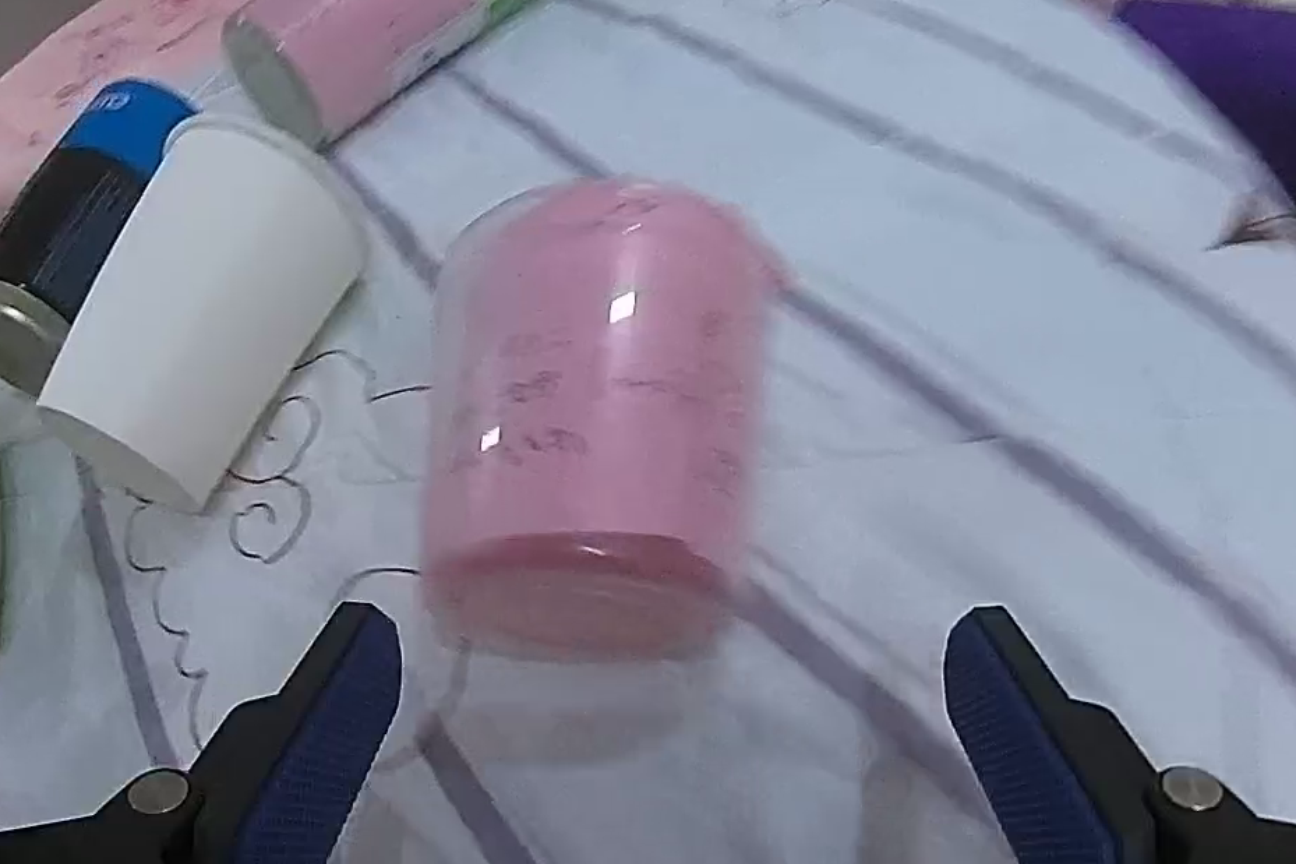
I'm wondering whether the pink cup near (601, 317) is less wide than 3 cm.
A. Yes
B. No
B

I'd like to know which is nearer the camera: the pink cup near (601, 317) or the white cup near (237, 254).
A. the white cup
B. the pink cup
B

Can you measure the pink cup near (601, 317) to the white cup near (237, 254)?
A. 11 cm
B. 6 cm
A

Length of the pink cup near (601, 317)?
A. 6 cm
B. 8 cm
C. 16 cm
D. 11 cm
B

